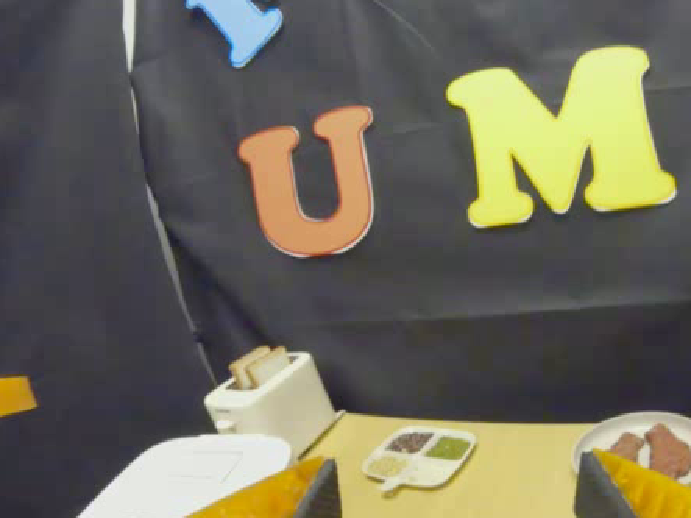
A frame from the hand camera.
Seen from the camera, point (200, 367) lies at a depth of 116.1 cm.
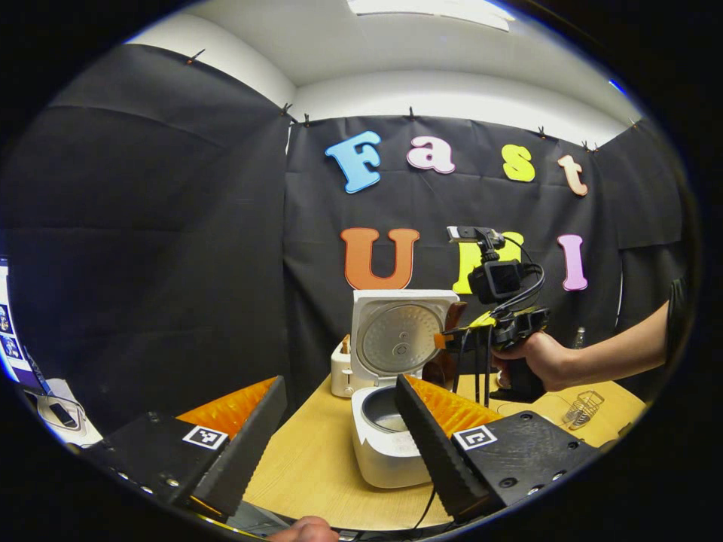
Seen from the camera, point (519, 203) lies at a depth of 84.8 cm.
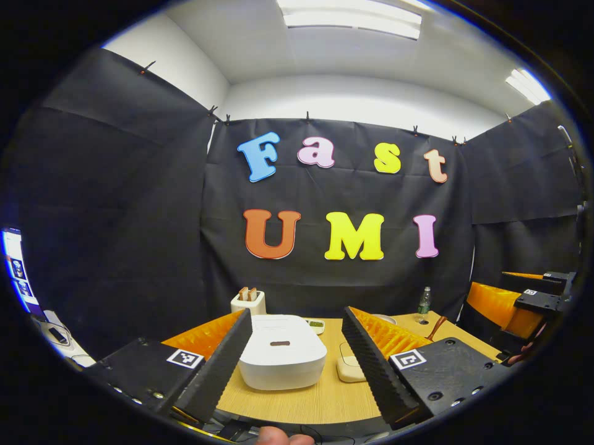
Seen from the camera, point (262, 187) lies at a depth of 106.7 cm.
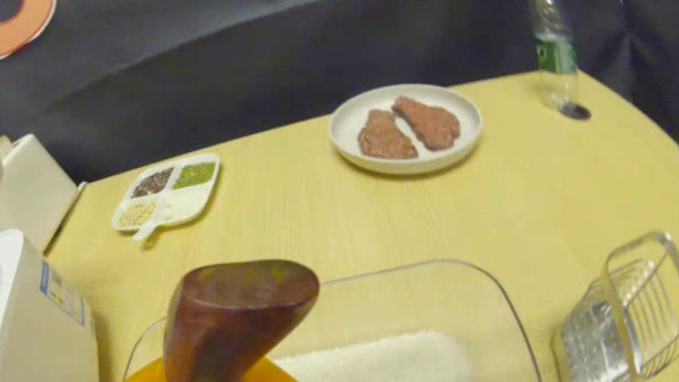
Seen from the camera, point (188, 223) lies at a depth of 43.7 cm.
